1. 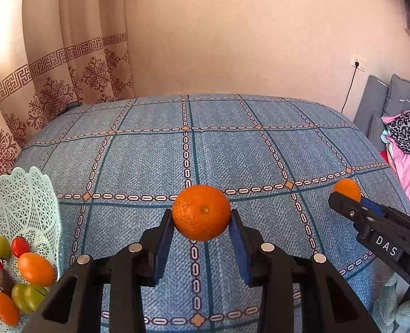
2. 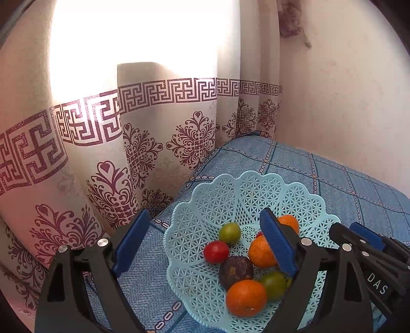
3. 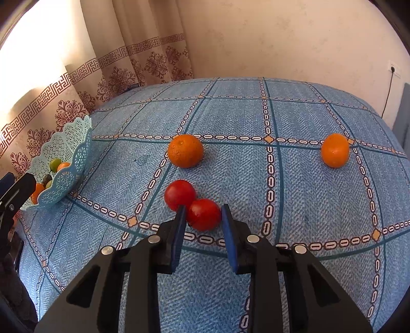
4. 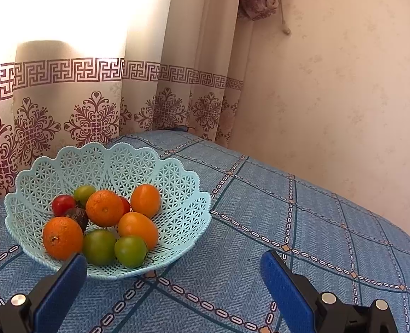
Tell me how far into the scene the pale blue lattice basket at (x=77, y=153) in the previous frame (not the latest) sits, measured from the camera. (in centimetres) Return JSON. {"answer_cm": 15.9}
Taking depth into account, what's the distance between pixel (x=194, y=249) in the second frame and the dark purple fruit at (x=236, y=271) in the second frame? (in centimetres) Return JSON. {"answer_cm": 5.5}
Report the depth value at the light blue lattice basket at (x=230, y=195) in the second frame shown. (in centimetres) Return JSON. {"answer_cm": 22.4}
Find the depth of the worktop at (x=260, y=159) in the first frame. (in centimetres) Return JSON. {"answer_cm": 23.9}
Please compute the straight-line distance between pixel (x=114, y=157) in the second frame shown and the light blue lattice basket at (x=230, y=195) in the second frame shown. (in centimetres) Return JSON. {"answer_cm": 16.2}
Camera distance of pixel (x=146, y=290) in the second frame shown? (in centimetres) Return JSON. {"answer_cm": 12.8}
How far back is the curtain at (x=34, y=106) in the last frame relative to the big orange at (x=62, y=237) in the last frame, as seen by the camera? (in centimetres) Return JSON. {"answer_cm": 16.8}
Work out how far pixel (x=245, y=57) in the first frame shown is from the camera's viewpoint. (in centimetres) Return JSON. {"answer_cm": 83.9}
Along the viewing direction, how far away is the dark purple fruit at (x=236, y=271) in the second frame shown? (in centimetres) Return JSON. {"answer_cm": 13.3}
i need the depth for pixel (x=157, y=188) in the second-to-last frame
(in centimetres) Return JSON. {"answer_cm": 16.8}
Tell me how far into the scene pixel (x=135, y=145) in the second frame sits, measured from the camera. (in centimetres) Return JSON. {"answer_cm": 28.9}
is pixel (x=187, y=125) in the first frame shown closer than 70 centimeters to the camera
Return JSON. {"answer": true}
